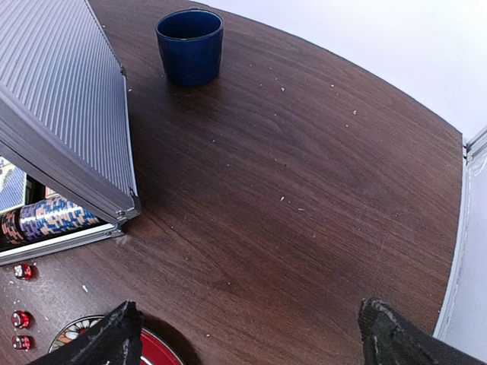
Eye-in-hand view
Which way to the dark blue mug from the tool tip, left or right? Left.
How far does the hand have to reach forward to get level with the dark blue mug? 12.8 inches.
tell me up or down in the wrist image to point at the dark blue mug Up.
